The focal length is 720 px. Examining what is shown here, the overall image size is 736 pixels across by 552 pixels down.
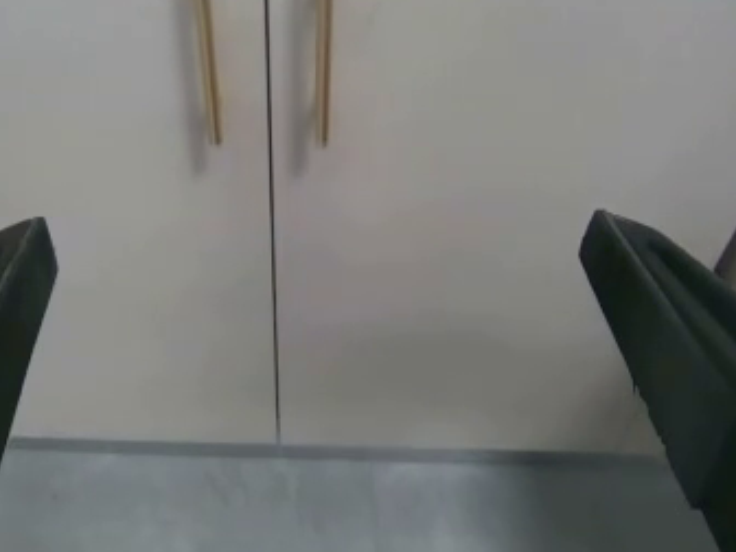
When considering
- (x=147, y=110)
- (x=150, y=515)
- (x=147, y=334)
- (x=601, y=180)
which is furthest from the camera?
(x=150, y=515)

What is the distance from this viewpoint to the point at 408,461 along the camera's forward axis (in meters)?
0.958

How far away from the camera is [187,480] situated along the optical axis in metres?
0.915

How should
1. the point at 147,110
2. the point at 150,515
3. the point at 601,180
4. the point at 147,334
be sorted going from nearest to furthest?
1. the point at 147,110
2. the point at 601,180
3. the point at 147,334
4. the point at 150,515

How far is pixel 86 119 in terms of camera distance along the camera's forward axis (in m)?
0.498

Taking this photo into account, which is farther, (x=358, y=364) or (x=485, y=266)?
(x=358, y=364)

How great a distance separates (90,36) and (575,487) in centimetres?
78.9

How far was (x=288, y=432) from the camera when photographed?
31.98 inches

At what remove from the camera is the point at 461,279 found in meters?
0.647

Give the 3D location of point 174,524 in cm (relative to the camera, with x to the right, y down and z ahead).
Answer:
(-24.3, 31.0, 87.1)

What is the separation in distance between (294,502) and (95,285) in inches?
16.86

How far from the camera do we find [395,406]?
78.5 centimetres

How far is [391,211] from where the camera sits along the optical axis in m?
0.586

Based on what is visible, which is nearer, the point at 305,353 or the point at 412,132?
the point at 412,132

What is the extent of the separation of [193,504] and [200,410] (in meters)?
0.192

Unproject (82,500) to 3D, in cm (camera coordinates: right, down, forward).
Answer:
(-36.7, 28.8, 87.7)

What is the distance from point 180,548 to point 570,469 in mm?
506

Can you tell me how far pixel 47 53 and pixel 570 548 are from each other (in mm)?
791

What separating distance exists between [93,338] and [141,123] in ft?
0.857

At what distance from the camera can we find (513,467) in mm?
965

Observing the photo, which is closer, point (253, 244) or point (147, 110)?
point (147, 110)

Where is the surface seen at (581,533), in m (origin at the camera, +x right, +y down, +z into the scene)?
(0.253, 0.311, 0.908)

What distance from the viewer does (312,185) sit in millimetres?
559
